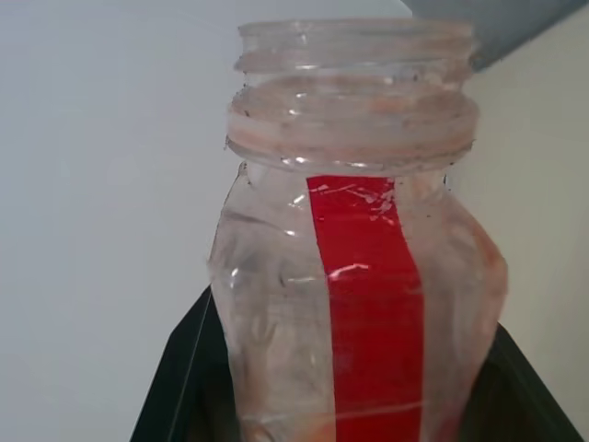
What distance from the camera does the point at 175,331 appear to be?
0.072 m

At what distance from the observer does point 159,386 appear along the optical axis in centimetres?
6.0

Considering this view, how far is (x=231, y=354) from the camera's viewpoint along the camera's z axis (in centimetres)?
6.6

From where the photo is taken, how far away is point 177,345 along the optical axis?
67 mm

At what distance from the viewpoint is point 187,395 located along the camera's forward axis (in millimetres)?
58

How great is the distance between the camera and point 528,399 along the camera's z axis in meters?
0.062

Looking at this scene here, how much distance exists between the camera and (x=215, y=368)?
2.52 inches

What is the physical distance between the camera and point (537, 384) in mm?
65
